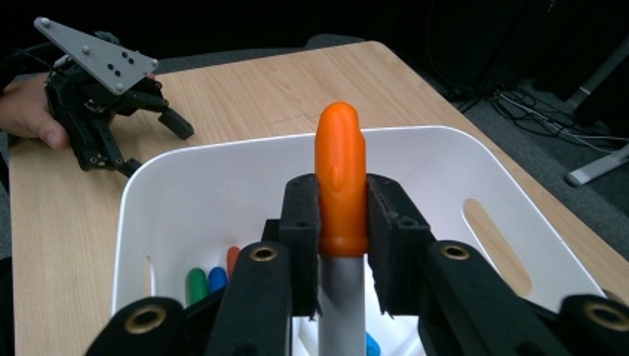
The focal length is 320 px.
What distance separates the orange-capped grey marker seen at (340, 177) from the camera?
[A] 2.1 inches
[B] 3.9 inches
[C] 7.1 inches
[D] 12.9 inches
B

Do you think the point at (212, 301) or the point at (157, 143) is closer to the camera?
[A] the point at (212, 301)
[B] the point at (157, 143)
A

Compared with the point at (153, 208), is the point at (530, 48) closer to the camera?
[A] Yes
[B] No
B

